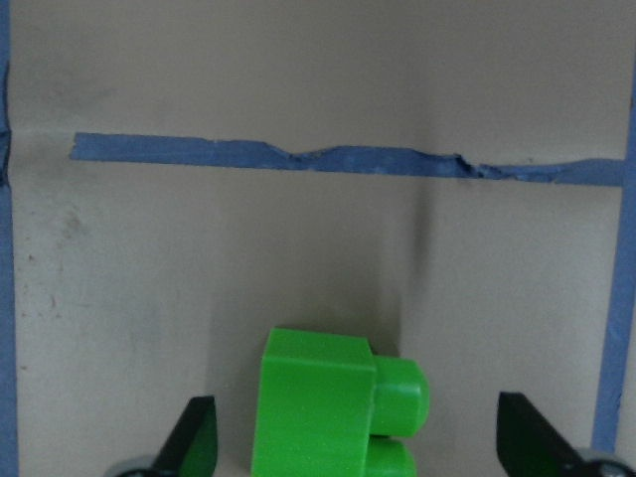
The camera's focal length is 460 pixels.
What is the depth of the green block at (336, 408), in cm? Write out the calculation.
True size ~ 5.7 cm
Opposite edges: (259, 401), (425, 417)
Size in pixels = sqrt((425 - 259)**2 + (417 - 401)**2) = 167 px
Distance = focal length * true size / size in pixels = 460 * 5.7 / 167 = 15.7 cm
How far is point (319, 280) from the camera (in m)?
0.178
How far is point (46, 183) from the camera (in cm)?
17.4
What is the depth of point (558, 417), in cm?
18.4
